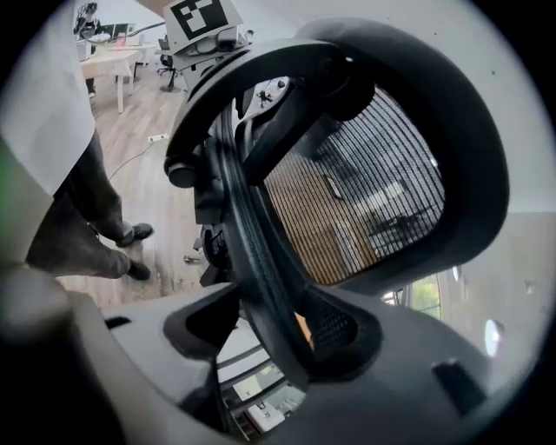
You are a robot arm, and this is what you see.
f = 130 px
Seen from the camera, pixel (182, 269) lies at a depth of 32.3 in.
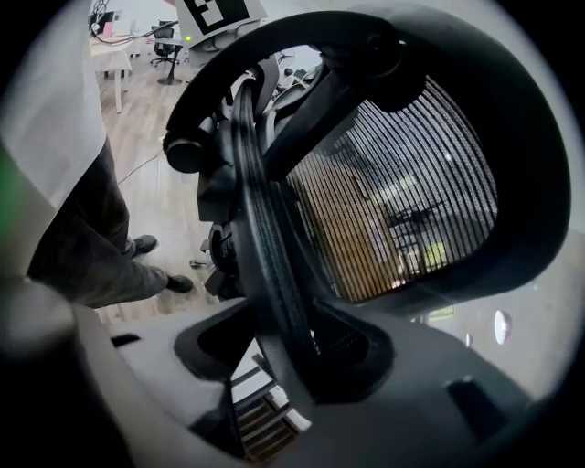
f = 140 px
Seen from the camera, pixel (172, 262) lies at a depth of 29.9 in.
